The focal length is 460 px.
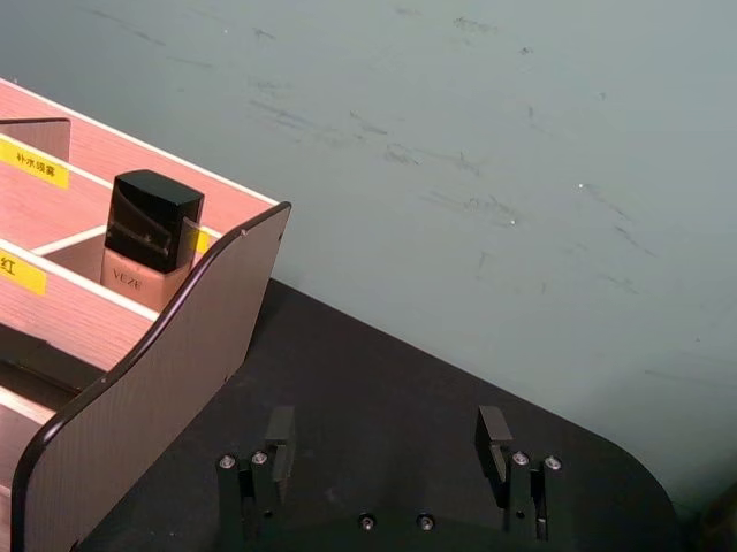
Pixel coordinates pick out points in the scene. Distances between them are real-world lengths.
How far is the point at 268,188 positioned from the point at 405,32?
0.194 meters

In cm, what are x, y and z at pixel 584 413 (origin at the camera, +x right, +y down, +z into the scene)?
(22.2, 13.9, 45.7)

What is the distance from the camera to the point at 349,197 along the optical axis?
44.2 cm

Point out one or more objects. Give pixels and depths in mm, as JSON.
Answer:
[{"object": "dark-capped beige bottle", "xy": [143, 230], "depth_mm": 225}]

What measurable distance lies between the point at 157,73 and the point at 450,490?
1.527ft

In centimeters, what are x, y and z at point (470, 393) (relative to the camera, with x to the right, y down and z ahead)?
(9.7, 11.0, 42.2)

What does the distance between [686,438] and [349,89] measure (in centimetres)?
46.5

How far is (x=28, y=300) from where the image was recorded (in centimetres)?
21.7

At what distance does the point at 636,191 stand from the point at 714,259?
8.8cm

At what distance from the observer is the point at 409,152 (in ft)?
1.351

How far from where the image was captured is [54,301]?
0.213 meters

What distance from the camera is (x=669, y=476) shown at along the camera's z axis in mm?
457

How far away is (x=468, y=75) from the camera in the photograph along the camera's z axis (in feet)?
1.239

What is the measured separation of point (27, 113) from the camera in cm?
31.2

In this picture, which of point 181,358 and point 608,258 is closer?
point 181,358

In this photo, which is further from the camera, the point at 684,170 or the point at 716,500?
the point at 716,500

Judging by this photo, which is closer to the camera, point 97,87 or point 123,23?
point 123,23

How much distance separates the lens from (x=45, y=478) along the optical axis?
15.9 centimetres
